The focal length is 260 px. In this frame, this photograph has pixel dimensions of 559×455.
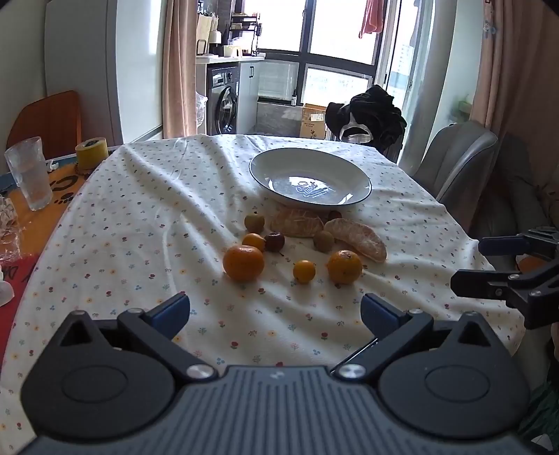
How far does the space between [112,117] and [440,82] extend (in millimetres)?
1606

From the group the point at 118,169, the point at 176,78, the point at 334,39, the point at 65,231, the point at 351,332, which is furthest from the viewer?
the point at 334,39

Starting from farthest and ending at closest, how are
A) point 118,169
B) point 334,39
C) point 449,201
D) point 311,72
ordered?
point 311,72 → point 334,39 → point 449,201 → point 118,169

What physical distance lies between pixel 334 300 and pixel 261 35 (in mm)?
3087

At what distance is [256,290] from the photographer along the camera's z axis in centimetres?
27.1

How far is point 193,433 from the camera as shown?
38 millimetres

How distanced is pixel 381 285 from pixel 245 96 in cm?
249.7

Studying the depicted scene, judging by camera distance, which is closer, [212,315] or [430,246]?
[212,315]

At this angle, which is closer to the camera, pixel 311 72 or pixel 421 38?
pixel 421 38

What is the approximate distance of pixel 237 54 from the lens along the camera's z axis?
6.137 feet

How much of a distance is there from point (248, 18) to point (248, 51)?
17.98 inches

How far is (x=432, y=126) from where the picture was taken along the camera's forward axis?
1.174m

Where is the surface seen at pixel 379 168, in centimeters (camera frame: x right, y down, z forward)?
(24.3, -15.1, 56.5)

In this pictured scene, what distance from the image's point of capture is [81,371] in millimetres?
46

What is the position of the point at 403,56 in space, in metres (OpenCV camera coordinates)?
(1.099, -1.520, 1.653)

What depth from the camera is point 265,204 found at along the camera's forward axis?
1.302ft

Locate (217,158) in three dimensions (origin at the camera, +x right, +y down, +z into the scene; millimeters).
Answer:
(-121, -154, 511)

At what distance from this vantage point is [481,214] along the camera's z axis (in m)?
1.146

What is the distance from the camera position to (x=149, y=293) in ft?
0.824

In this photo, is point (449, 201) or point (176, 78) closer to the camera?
point (449, 201)

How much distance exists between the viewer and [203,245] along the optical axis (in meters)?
0.312

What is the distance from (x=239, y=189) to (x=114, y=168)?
0.922 feet

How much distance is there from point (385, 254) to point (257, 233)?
172 mm
